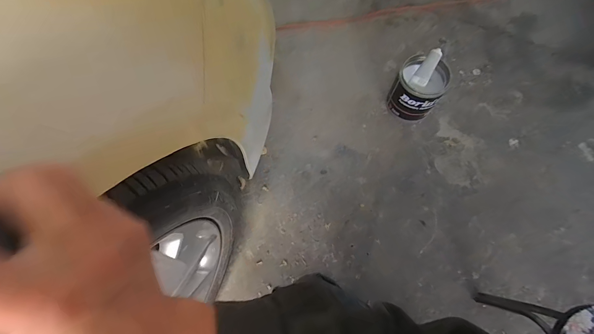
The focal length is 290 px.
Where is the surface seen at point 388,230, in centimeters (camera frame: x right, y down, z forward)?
(27.0, 18.7, 84.6)

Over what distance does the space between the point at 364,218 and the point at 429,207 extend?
199mm

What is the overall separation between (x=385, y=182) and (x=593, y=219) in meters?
0.629

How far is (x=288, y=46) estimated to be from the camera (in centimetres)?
101.3

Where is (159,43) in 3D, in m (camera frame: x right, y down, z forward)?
(-0.126, -0.113, 0.264)

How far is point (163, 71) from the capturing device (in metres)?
0.271

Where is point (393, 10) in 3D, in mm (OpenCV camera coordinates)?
(411, -666, 1227)

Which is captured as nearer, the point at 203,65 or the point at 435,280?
the point at 203,65

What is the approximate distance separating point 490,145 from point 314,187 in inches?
24.39

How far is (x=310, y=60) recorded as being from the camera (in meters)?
1.018

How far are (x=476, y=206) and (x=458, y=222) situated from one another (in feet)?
0.296

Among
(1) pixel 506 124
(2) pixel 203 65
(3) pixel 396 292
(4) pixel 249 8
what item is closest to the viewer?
(2) pixel 203 65

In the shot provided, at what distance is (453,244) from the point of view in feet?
2.753

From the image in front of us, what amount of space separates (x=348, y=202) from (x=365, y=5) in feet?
2.739

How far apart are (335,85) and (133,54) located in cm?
83.6

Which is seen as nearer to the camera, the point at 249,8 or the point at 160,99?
the point at 160,99

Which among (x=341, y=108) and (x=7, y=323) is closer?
(x=7, y=323)

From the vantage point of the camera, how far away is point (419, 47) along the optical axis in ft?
3.651

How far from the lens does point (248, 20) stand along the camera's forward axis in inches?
16.85

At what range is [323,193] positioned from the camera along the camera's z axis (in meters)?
0.892

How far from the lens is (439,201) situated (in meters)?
0.885

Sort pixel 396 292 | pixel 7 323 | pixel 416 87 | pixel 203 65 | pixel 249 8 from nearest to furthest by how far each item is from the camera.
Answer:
pixel 7 323, pixel 203 65, pixel 249 8, pixel 396 292, pixel 416 87

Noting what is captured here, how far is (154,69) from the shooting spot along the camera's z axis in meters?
0.263
